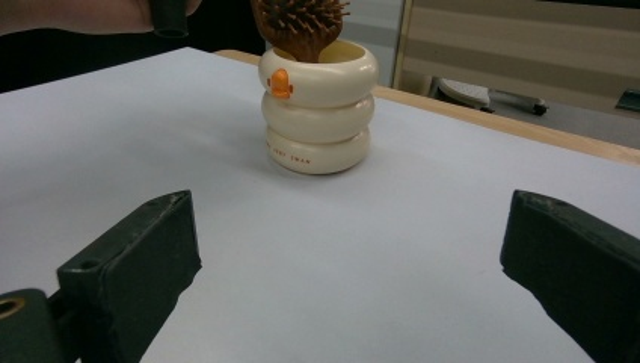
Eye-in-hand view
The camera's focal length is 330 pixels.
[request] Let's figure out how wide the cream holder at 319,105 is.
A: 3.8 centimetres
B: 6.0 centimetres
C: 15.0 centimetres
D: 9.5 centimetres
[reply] D: 9.5 centimetres
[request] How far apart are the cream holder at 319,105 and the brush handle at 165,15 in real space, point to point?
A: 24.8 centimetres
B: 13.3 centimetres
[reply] B: 13.3 centimetres
